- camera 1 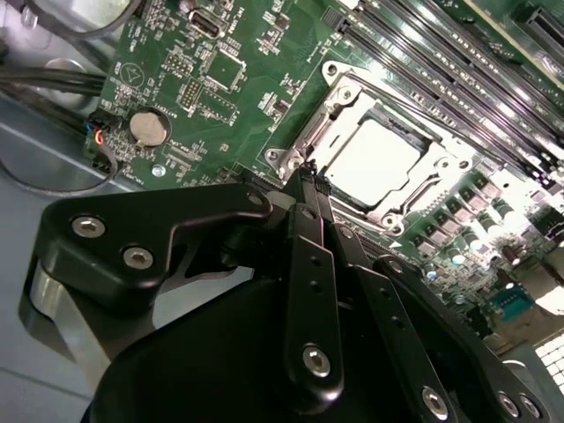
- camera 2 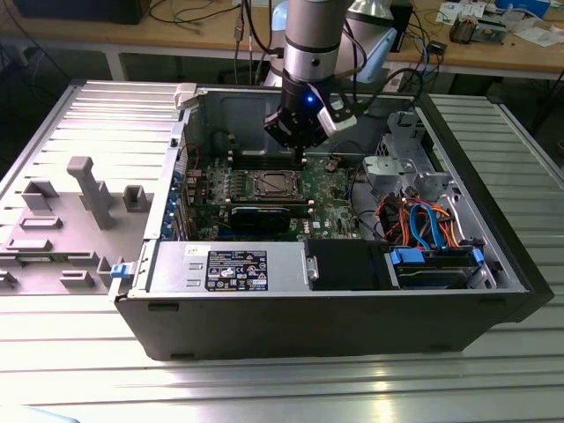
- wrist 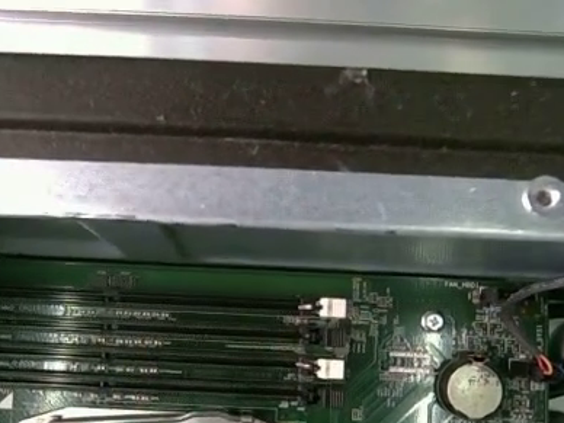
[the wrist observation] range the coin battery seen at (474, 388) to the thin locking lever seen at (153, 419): 11.5 centimetres
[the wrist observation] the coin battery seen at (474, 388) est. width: 2.4 centimetres
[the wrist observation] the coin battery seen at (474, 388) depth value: 20.4 centimetres
